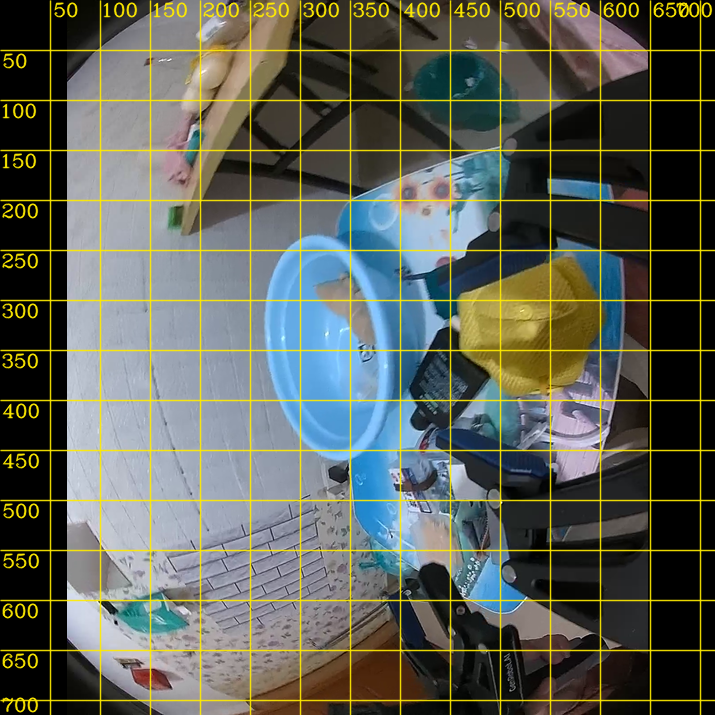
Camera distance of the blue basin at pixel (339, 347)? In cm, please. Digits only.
40.8
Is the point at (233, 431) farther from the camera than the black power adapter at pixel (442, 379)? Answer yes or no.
yes
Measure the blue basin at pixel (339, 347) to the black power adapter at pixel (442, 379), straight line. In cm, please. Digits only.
20.4
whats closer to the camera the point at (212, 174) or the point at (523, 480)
point at (523, 480)
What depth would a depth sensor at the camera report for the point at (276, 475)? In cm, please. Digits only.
81.3
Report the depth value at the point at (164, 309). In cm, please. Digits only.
55.3
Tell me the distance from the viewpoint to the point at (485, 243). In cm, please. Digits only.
8.0
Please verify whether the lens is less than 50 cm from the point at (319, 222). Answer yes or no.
no
